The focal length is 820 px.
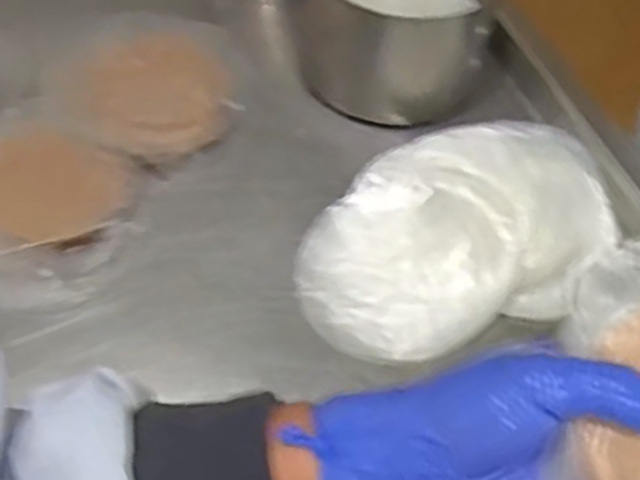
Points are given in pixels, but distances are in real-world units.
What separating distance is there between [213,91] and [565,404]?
15.66 inches

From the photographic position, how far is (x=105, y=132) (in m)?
0.573

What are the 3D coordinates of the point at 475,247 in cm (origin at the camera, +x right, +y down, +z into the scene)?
(10.5, 0.5, 53.8)

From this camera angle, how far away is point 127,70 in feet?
2.014

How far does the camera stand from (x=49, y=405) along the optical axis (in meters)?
0.337

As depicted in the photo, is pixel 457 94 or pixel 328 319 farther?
pixel 457 94

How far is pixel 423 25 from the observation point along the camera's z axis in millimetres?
559

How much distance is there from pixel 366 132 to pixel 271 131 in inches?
2.74

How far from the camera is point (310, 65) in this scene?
624 millimetres

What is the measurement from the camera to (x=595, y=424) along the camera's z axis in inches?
11.35

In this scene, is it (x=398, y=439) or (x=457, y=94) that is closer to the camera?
(x=398, y=439)

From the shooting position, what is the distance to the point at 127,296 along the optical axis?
55.7 cm

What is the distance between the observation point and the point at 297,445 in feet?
1.034

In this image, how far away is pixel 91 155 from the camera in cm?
56.9

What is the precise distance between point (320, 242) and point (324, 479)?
0.863 feet

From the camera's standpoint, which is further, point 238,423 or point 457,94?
point 457,94

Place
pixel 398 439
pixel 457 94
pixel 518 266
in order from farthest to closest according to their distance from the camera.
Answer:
pixel 457 94 → pixel 518 266 → pixel 398 439

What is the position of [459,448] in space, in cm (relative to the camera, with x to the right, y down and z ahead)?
(5.2, 7.7, 29.7)

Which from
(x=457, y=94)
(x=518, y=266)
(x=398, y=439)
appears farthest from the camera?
(x=457, y=94)

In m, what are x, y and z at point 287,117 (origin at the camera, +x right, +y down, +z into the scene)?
(-0.022, -0.092, 0.621)

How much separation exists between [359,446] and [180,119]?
34.1 cm

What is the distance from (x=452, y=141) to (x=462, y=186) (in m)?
0.042
